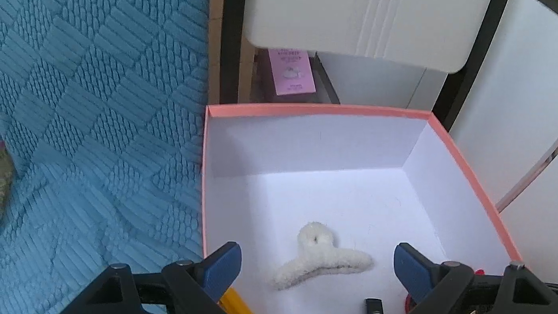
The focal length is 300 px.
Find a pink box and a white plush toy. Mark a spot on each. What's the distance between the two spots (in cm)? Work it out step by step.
Pink box: at (286, 72), depth ~ 102.5 cm
White plush toy: at (319, 257), depth ~ 31.3 cm
Gap across the image ~ 48.9 cm
Depth gap = 102.5 - 31.3 = 71.2 cm
Straight-line distance = sqrt(gap across the image**2 + depth gap**2) = sqrt(48.9**2 + 71.2**2) = 86.4 cm
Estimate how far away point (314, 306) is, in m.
0.31
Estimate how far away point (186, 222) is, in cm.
34.2
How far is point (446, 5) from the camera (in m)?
0.29
